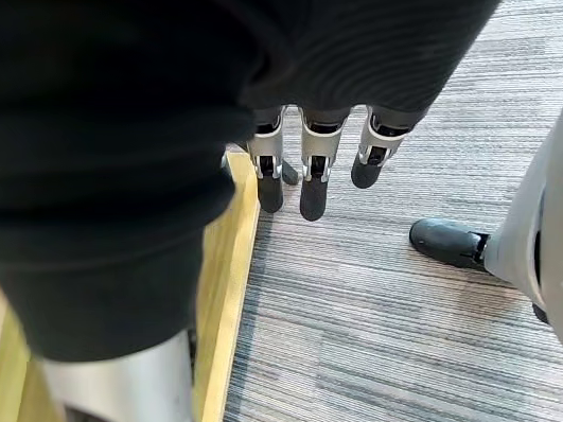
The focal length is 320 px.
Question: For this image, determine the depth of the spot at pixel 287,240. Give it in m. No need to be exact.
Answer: 0.60 meters

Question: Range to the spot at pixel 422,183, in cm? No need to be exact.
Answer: 53 centimeters

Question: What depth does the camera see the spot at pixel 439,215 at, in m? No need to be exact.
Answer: 0.51 meters

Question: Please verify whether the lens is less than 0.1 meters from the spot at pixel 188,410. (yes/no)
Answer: yes

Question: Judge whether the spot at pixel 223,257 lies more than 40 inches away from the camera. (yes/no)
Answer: no

